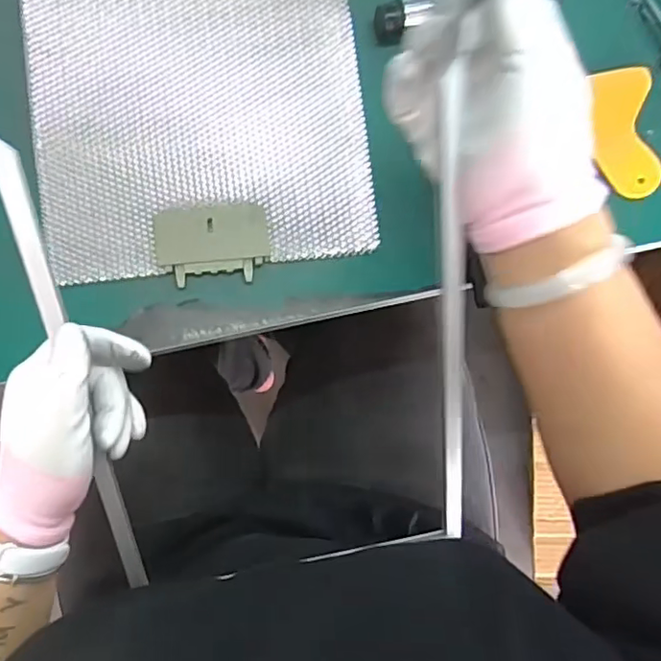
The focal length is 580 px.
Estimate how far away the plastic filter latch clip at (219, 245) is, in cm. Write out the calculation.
Edge pixels: (153, 245), (271, 245)
True size ≈ 9.0 cm
Size in pixels = 271 - 153 = 118 px
Depth = focal length * true size / size in pixels = 580 * 9.0 / 118 = 44.2 cm
